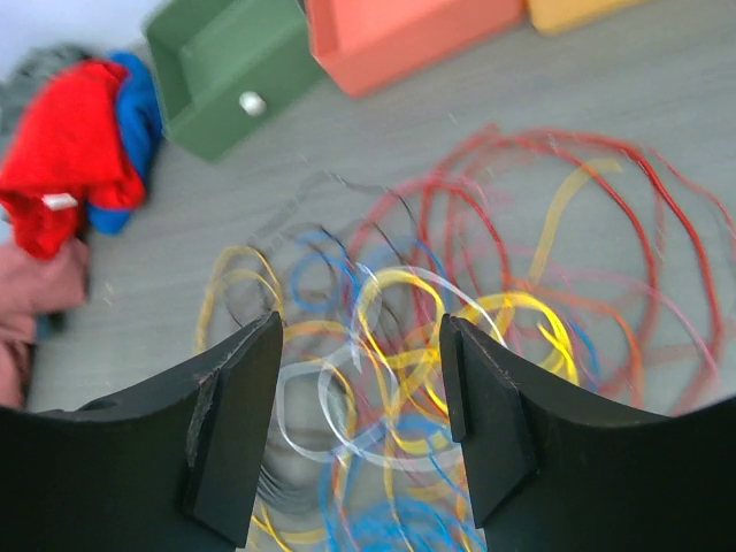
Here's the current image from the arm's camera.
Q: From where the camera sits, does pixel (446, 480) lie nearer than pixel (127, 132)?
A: Yes
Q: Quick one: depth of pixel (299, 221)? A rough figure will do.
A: 437 mm
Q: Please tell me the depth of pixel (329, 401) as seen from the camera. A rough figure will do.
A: 377 mm
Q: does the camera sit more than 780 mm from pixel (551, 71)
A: No
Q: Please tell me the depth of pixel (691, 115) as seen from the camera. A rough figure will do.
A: 309 mm
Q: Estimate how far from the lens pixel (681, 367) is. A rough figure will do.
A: 278 mm
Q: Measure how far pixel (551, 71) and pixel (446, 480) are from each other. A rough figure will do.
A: 327 mm
